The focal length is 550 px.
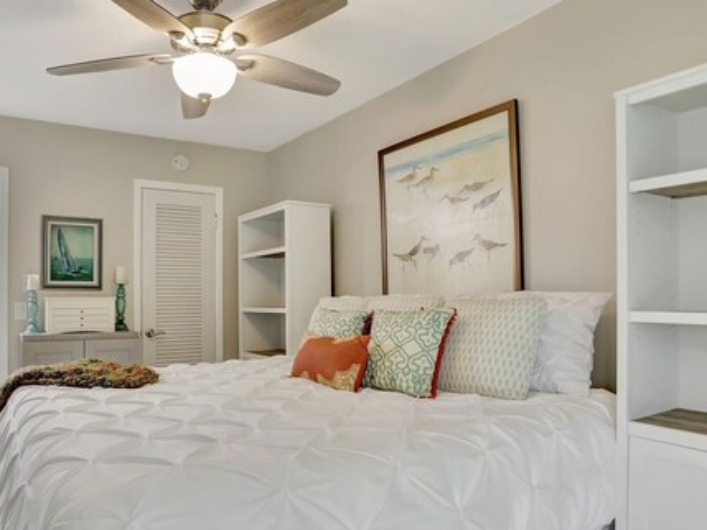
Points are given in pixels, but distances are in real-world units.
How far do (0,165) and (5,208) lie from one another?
0.31 metres

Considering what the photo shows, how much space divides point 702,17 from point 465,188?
119cm

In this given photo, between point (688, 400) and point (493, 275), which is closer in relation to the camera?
point (688, 400)

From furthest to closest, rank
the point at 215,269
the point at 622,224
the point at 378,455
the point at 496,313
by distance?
the point at 215,269
the point at 496,313
the point at 622,224
the point at 378,455

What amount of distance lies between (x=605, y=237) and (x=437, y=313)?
761 mm

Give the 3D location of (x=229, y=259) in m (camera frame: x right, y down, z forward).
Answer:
(-1.10, -0.05, 4.80)

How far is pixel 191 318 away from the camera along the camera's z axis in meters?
4.56

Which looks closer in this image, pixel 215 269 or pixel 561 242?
pixel 561 242

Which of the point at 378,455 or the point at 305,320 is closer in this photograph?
the point at 378,455

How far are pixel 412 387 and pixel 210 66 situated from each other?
1.50m

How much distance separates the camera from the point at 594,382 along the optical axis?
2.47 m

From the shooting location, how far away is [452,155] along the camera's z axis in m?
3.13

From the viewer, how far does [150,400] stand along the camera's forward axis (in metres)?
1.96

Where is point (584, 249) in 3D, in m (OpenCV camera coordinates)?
(0.98, -0.06, 2.52)

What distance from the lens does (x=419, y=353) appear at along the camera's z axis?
89.6 inches

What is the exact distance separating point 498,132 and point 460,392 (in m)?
1.36

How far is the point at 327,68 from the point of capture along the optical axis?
3215 millimetres

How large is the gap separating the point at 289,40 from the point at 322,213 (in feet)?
4.77

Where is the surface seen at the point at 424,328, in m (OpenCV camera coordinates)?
(0.28, 0.26, 2.33)

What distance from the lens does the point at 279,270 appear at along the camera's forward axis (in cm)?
482

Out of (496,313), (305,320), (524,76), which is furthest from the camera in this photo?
(305,320)

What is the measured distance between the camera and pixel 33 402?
1.91 metres

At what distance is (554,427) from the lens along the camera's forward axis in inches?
70.9
